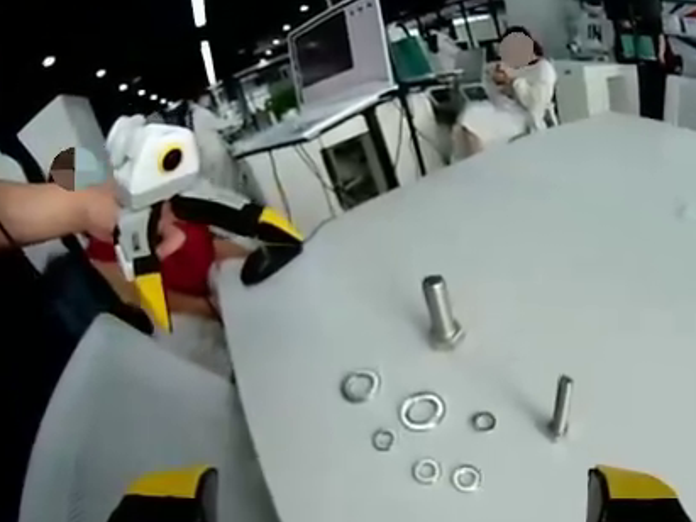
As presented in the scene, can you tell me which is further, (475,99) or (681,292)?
(475,99)

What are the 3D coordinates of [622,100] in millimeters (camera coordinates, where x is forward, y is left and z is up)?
(2412, -2473, 1653)

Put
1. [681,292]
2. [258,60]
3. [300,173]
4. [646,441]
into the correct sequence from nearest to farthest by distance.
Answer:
[646,441], [681,292], [300,173], [258,60]

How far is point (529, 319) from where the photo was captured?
29.6cm

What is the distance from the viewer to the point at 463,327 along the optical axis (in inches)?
12.58

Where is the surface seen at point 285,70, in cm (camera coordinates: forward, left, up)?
(410.3, 83.7, 245.4)

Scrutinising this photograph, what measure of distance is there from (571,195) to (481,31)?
3.728m

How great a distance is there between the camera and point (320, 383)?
323 mm

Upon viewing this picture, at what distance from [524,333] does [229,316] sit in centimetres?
39.2

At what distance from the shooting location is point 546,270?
13.62 inches

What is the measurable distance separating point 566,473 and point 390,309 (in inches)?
9.70

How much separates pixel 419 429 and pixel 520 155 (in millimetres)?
624

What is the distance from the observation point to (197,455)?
0.273m

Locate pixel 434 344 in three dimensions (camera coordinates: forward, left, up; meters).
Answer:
(0.309, -0.077, -0.074)

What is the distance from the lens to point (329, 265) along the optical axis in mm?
514

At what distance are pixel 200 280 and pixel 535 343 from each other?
1234 millimetres

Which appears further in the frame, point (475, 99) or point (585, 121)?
point (475, 99)

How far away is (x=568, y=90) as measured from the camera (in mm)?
2518

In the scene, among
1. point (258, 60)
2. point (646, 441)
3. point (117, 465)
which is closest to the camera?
point (646, 441)

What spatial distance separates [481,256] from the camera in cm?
40.7

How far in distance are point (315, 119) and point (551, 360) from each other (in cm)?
60.6

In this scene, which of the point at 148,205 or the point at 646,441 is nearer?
the point at 646,441

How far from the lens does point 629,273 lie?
0.960 ft
